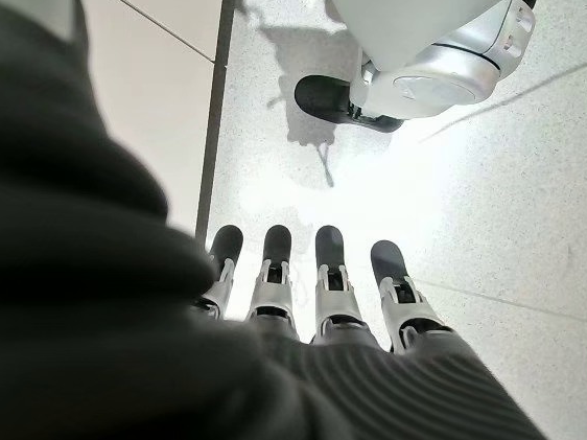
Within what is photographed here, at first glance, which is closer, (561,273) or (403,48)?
(403,48)

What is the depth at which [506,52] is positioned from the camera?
0.24m

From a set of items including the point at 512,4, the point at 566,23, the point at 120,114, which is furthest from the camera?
the point at 566,23

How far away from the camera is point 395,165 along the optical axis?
0.54m

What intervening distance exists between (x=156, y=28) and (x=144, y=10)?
0.02m

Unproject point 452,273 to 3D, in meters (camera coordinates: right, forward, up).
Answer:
(0.269, 0.539, -0.091)

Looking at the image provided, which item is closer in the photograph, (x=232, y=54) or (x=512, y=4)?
(x=512, y=4)

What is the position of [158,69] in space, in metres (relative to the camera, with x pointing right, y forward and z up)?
(-0.160, 0.363, 0.178)

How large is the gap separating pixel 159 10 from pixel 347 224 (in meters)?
0.41

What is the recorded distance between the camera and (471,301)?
538mm

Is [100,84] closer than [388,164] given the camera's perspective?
Yes

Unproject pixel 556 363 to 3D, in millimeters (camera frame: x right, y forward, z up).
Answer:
(430, 518, -235)

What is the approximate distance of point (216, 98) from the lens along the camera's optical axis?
0.53 m

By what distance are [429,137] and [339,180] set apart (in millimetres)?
156

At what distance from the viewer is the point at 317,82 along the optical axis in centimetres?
52.7

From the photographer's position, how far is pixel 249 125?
1.863 ft

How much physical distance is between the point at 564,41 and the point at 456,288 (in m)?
0.39

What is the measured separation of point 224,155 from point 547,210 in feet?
1.75

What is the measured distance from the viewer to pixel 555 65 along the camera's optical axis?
1.547ft

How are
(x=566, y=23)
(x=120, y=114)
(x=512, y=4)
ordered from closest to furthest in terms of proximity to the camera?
(x=512, y=4) → (x=120, y=114) → (x=566, y=23)

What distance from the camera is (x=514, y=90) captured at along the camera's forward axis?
1.602 feet

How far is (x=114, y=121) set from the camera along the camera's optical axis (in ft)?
1.02

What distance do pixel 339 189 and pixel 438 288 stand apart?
0.791 ft
